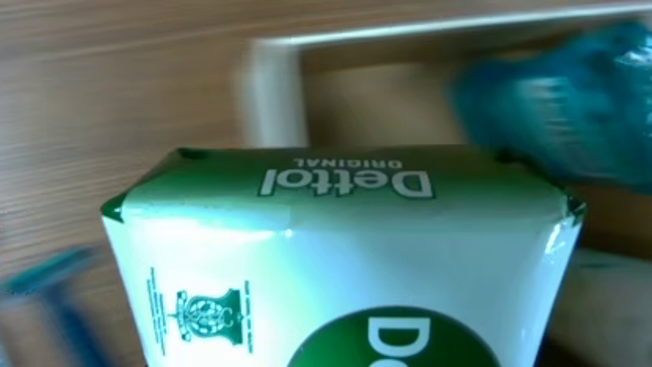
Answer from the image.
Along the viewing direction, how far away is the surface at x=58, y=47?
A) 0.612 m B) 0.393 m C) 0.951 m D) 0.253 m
D) 0.253 m
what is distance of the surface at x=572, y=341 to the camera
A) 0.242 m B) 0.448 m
A) 0.242 m
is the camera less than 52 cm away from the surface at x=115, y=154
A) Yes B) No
A) Yes
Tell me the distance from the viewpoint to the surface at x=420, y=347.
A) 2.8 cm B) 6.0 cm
B) 6.0 cm
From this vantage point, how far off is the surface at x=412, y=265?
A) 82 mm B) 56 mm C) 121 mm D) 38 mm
B) 56 mm
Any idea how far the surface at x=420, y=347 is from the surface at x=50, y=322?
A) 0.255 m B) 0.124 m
A) 0.255 m
